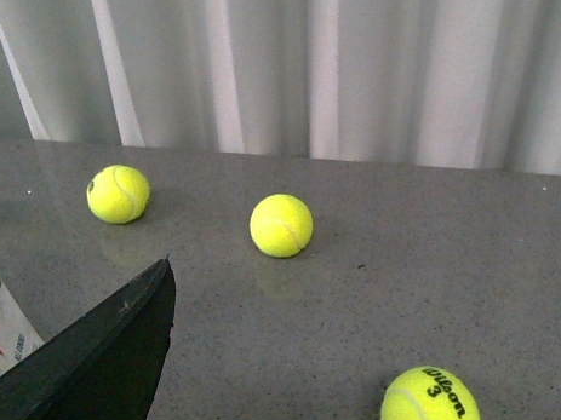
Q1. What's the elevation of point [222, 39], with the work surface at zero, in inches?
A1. 6.9

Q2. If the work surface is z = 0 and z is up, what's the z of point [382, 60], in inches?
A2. 6.1

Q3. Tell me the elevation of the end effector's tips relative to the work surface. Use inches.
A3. 11.1

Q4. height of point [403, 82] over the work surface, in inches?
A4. 4.8

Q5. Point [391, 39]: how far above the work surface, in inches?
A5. 7.2

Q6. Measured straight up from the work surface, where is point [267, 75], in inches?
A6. 4.9

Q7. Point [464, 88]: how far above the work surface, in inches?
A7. 4.8

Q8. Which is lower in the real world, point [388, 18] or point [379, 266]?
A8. point [379, 266]

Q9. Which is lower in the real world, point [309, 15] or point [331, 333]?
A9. point [331, 333]

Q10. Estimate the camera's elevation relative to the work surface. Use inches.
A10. 13.8

